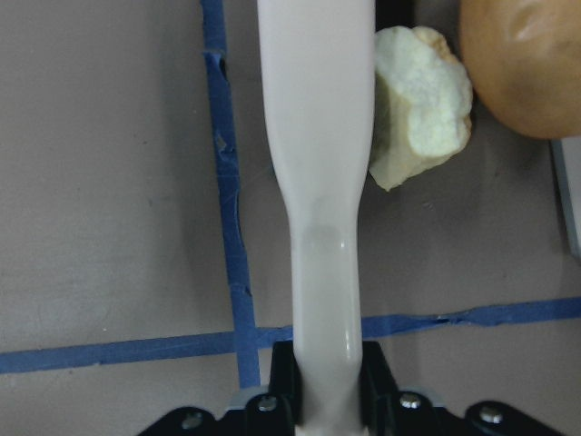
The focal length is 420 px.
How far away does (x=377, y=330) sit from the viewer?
0.650 feet

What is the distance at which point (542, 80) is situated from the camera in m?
0.146

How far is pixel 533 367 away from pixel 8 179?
26.2 centimetres

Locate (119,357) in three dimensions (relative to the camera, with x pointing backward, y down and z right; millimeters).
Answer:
(-198, 66, -82)

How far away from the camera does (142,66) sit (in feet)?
0.633

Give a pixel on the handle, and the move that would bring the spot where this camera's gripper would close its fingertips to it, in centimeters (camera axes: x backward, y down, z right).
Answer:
(318, 181), offset (2.1, -7.0, -0.4)

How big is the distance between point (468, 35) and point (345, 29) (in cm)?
5.8

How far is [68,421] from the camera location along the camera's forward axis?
0.651 feet

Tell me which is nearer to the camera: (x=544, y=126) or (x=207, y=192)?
(x=544, y=126)

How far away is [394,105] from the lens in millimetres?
159

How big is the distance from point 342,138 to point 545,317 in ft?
0.456

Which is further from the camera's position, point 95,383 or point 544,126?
point 95,383

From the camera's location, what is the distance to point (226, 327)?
7.77 inches

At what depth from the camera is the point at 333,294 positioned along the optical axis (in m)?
0.138

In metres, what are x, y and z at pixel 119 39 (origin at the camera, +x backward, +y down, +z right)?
(-0.192, -0.082, -0.080)

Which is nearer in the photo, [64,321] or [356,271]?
[356,271]

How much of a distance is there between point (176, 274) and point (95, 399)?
0.071 meters

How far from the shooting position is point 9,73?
0.193 m
